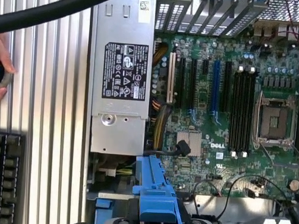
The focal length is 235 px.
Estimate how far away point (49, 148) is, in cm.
44.6
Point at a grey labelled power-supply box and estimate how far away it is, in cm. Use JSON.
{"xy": [123, 73], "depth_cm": 27.2}
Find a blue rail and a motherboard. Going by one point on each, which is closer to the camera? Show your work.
Blue rail: at (155, 204), depth ≈ 11.8 cm
Motherboard: at (245, 115), depth ≈ 42.5 cm
Comparison: 11.8 < 42.5
Answer: blue rail
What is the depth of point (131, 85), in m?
0.273
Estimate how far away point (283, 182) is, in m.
0.438
